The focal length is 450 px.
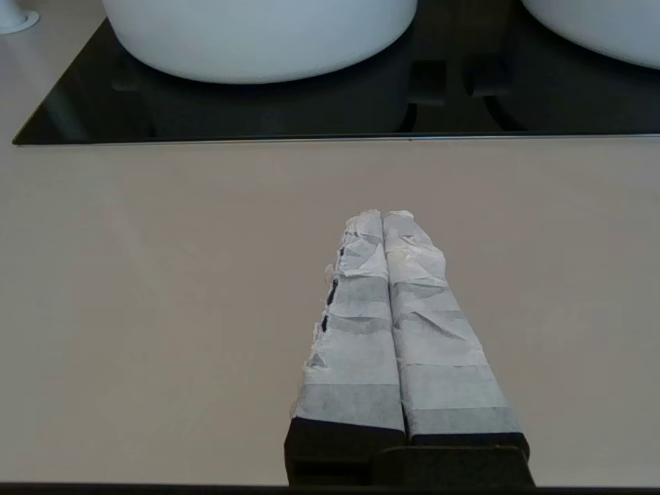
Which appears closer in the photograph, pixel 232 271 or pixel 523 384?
pixel 523 384

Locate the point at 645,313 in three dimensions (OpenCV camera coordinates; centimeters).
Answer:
(18.3, 3.8, 25.0)

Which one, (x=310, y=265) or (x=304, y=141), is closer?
(x=310, y=265)

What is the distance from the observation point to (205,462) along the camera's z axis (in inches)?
8.44

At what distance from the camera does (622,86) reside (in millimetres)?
390

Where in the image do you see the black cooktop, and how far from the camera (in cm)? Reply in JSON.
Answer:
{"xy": [247, 116], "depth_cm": 39.2}

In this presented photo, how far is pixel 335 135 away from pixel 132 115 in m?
0.19

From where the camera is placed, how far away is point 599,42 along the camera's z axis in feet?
1.31

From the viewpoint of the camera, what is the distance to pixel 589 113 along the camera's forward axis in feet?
1.21

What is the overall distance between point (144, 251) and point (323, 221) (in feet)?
0.40

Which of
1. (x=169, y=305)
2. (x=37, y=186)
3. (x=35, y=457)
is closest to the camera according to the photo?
(x=35, y=457)

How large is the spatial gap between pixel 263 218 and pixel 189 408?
0.14 metres

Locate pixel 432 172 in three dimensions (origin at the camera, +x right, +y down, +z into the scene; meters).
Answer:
(0.078, -0.056, 0.336)

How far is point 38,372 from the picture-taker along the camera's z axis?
251 millimetres

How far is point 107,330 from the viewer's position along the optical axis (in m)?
0.27

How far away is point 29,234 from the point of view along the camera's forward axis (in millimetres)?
320

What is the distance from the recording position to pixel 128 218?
0.32 m

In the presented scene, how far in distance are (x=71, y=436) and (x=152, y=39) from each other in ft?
1.08
